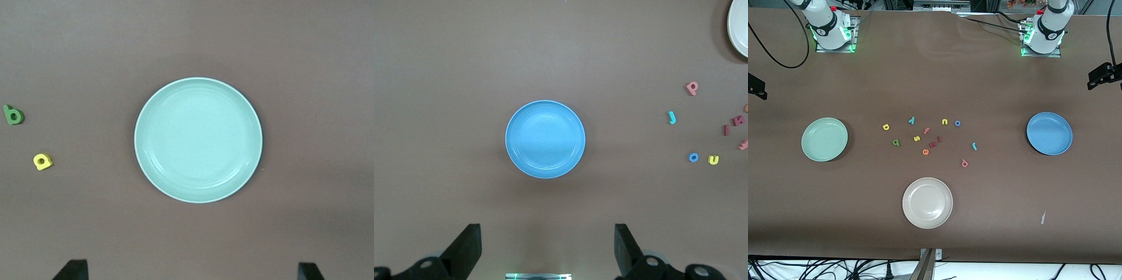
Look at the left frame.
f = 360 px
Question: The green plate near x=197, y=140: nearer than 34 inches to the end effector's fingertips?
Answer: yep

